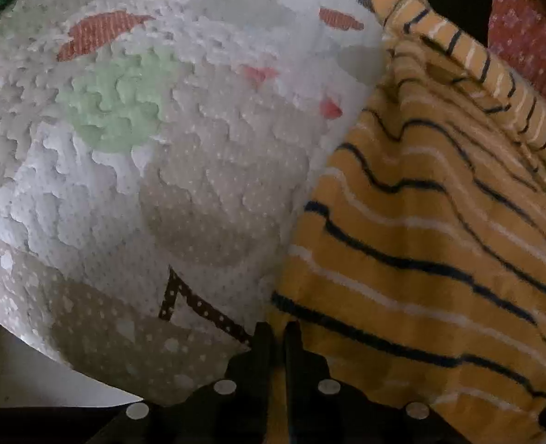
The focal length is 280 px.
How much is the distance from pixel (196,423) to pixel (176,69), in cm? 19.9 cm
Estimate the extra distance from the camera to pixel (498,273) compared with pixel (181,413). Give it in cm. 8.6 cm
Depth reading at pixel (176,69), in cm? 16.9 cm
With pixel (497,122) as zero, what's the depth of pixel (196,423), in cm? -15.9 cm
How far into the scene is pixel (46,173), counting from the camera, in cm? 12.5 cm
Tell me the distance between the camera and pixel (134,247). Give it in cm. 12.6 cm
